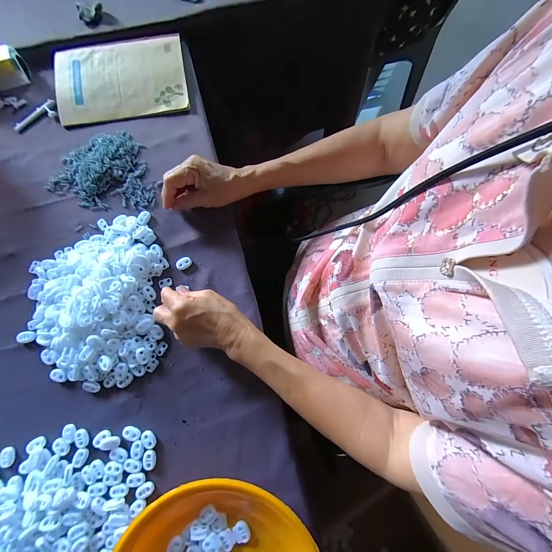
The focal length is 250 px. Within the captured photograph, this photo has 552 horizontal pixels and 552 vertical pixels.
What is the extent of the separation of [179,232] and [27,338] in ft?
0.829

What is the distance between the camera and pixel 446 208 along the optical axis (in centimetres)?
18.4

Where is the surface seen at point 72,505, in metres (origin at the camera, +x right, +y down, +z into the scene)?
(-0.248, 0.280, 0.303)

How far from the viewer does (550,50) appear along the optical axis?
148 millimetres

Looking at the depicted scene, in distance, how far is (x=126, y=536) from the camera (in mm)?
266

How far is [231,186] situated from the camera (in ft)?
1.133

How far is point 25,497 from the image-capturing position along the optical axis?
30.5 cm

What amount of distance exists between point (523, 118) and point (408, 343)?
162 millimetres

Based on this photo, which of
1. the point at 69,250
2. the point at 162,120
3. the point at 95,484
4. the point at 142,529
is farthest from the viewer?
the point at 162,120

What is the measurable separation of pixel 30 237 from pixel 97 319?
0.192m

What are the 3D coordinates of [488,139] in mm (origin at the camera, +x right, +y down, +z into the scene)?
(142, -91, 166)

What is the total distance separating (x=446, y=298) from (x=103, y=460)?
1.416ft

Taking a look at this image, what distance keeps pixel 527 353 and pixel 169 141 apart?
1.579 feet

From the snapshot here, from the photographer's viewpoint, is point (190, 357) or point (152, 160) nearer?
point (190, 357)

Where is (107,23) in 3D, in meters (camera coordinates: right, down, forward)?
(-0.290, -0.435, 0.426)

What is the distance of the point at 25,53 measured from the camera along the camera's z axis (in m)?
0.437

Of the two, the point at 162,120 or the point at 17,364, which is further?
the point at 162,120

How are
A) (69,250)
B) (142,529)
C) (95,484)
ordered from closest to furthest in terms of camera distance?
(142,529)
(95,484)
(69,250)

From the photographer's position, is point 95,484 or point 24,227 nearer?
point 95,484

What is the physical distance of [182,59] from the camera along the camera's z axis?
42.4cm

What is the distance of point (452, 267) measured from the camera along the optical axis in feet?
0.564

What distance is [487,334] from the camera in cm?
14.9

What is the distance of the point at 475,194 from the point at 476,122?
2.16 inches
